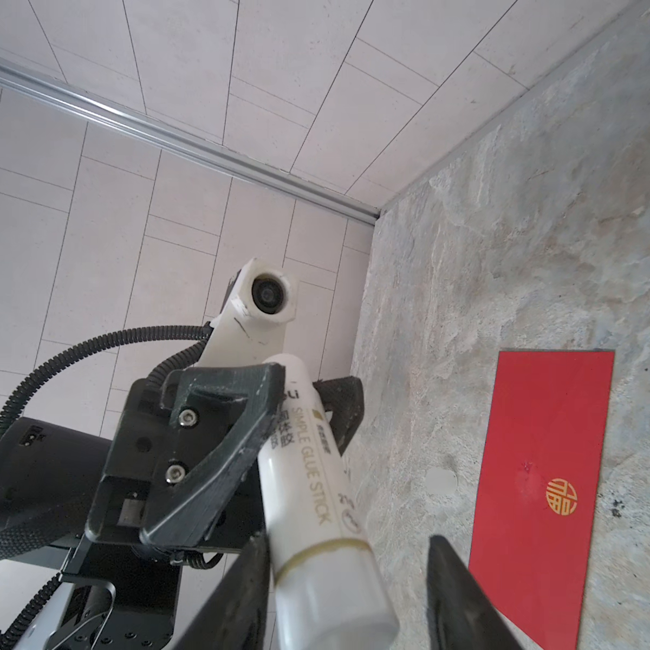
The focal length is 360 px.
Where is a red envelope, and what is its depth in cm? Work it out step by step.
Pixel: (547, 421)
Edges: (478, 487), (594, 502)
Size in the image = √((594 − 478)² + (502 − 487)²) = 117 px
Physical size ≈ 10.8 cm
Distance from the camera = focal length × physical size ÷ size in the image = 360 × 10.8 ÷ 117 = 33.2 cm
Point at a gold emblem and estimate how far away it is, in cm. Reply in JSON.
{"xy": [561, 497], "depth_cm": 28.9}
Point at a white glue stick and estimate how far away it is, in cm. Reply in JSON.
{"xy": [334, 612], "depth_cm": 7.6}
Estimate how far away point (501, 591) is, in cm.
32.3
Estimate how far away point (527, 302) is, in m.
0.361
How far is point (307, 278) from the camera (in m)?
0.785
